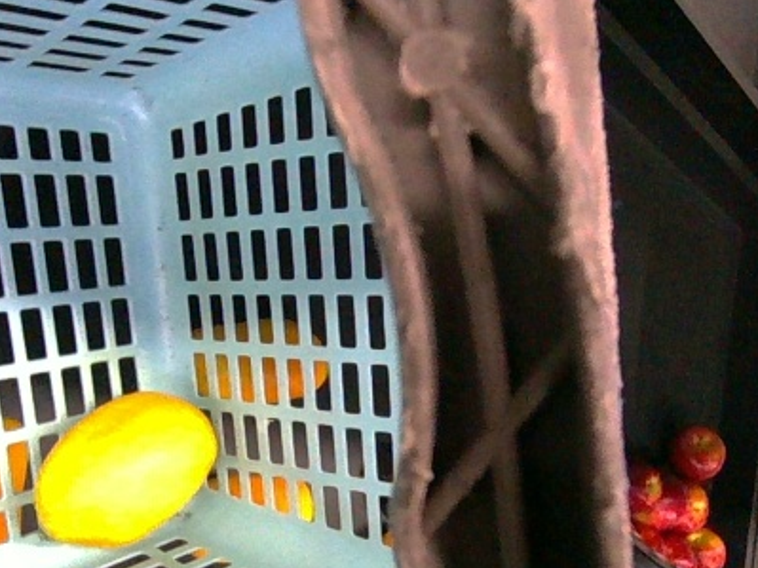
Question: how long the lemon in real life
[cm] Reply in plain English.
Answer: Judging from the image, the lemon is about 8.1 cm long.

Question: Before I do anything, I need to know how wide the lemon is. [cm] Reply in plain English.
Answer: For the lemon, the width is 5.6 cm.

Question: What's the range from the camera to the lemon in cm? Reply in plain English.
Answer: The z-distance from the camera to the lemon is 30.7 cm.

